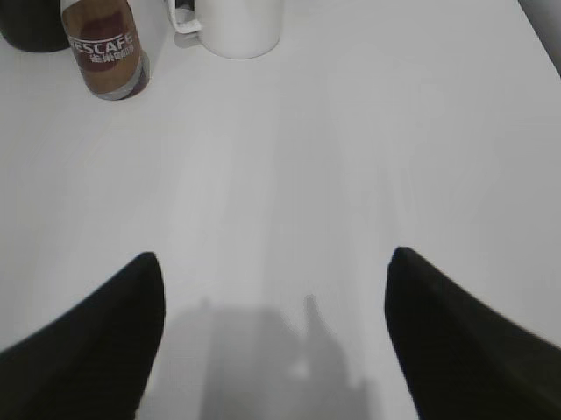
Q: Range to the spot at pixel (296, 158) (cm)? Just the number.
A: 34.5
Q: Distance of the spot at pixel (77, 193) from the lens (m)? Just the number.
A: 0.315
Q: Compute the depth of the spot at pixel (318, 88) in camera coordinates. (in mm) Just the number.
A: 397
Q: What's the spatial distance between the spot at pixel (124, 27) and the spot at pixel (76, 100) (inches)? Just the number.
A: 3.2
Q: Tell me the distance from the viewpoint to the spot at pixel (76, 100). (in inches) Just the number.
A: 14.7
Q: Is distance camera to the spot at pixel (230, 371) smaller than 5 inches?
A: no
